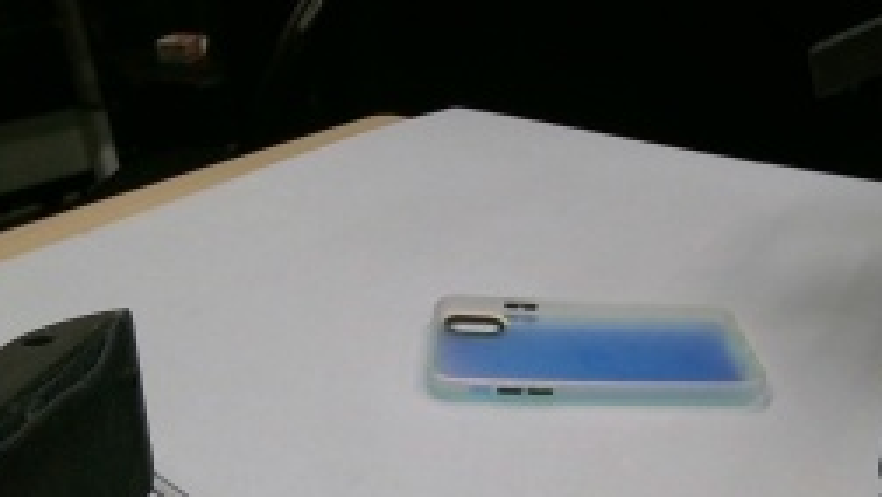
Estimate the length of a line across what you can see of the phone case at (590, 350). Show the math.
Real size ≈ 14.9 cm
Edge pixels: (435, 345), (754, 357)
Size in pixels = √((754 − 435)² + (357 − 345)²) = 319 px
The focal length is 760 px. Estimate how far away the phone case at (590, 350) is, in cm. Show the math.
Distance = focal length × real size / size in pixels = 760 × 14.9 / 319 = 35.5 cm
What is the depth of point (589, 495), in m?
0.28
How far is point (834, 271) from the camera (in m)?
0.44
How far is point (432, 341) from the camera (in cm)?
36.6
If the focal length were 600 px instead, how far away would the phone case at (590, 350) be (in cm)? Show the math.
Distance = focal length × real size / size in pixels = 600 × 14.9 / 319 = 28.0 cm
